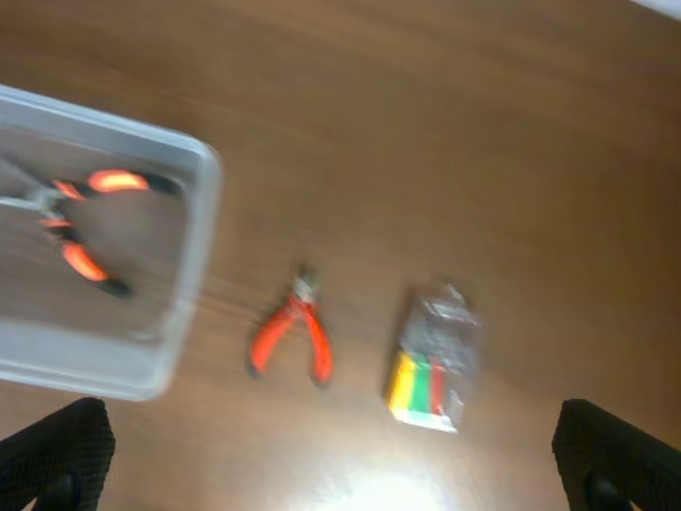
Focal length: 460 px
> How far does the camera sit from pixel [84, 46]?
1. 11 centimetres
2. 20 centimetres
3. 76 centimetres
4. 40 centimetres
4. 40 centimetres
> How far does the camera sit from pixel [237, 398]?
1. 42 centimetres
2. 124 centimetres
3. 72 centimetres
1. 42 centimetres
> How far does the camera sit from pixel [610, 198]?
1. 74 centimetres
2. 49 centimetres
2. 49 centimetres
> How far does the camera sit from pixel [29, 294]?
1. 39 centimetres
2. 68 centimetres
1. 39 centimetres
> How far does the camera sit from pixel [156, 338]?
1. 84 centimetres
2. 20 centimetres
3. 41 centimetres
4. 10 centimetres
3. 41 centimetres
